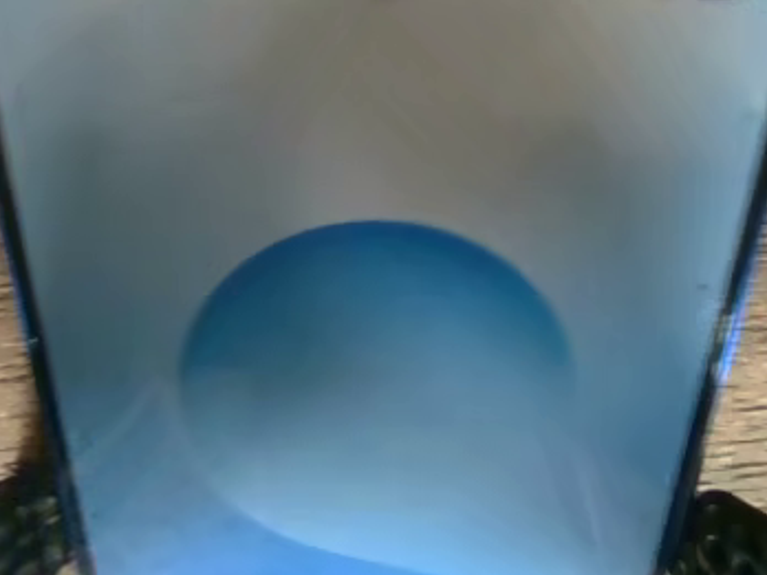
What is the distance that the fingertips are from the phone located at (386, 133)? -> 5.5 centimeters.
